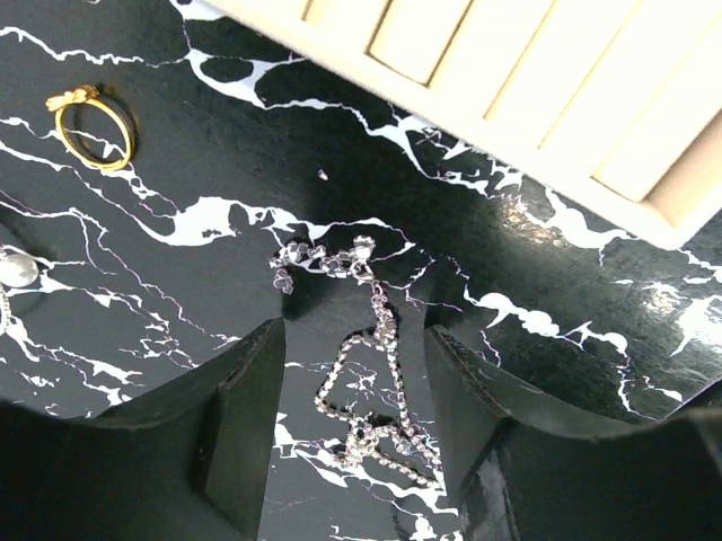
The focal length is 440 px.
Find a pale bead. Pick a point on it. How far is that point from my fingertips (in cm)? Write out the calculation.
Where the fingertips would meet: pixel (356, 331), depth ≈ 14.9 cm
Pale bead: pixel (18, 269), depth ≈ 15.1 cm
Forward = object depth − fingertip depth = 15.1 − 14.9 = 0.2 cm
Right of the fingertips ≈ -11.8 cm
Down from the fingertips ≈ -2.1 cm
Distance = √(forward² + right² + down²) = √(0.2² + (-11.8)² + (-2.1)²) = 12.0 cm
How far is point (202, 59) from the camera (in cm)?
11.7
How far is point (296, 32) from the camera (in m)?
0.088
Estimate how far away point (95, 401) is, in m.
0.192
